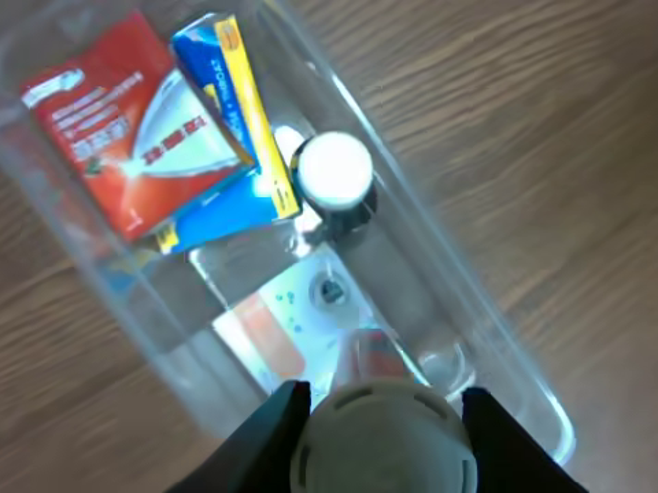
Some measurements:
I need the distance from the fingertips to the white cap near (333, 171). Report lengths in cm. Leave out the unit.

10.2

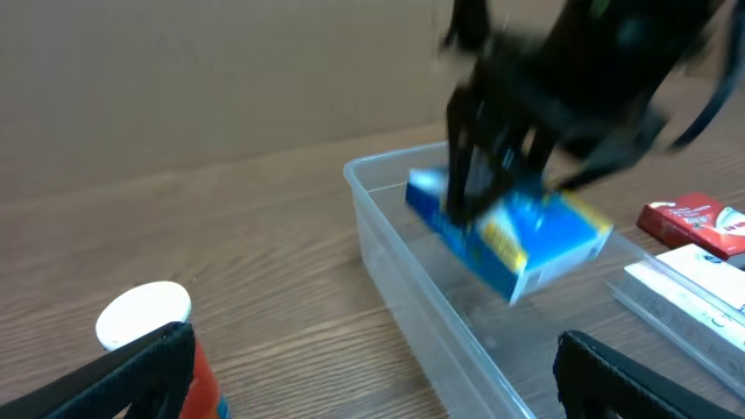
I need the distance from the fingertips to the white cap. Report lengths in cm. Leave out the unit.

10.8

